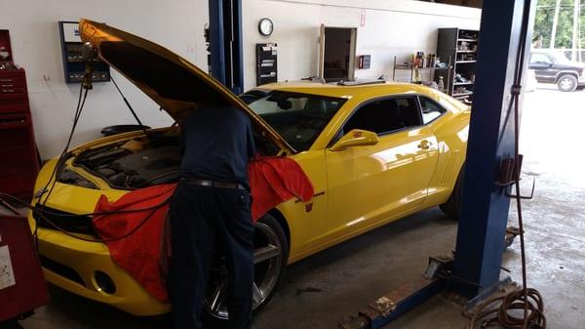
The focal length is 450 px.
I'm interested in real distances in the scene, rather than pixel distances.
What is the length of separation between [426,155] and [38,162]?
13.8ft

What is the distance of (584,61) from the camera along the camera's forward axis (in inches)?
1045

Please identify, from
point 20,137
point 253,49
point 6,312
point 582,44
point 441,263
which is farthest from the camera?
point 582,44

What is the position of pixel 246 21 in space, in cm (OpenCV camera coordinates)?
(-74, -227, 713)

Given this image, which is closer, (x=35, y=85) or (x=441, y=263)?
(x=441, y=263)

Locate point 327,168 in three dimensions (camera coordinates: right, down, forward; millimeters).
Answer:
(228, 26, 2939)

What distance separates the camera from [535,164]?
6.88 meters

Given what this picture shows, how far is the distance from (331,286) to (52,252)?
5.89 ft

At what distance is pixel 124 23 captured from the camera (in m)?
5.83

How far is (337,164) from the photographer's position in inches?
118

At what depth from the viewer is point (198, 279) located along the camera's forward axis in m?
2.19

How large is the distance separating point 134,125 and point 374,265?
3743mm

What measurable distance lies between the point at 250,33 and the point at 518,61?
17.2ft

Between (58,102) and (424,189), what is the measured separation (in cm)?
444

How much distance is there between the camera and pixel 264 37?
7.42 m

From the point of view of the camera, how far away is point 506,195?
9.41ft

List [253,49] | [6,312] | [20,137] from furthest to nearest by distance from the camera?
1. [253,49]
2. [20,137]
3. [6,312]

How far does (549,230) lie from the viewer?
4289mm

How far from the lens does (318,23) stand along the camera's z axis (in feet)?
26.8

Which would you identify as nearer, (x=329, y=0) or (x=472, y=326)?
(x=472, y=326)

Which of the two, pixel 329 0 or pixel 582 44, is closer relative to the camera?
pixel 329 0

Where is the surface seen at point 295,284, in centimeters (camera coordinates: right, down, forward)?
(2, 86, 320)

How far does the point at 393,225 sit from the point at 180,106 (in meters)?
2.35
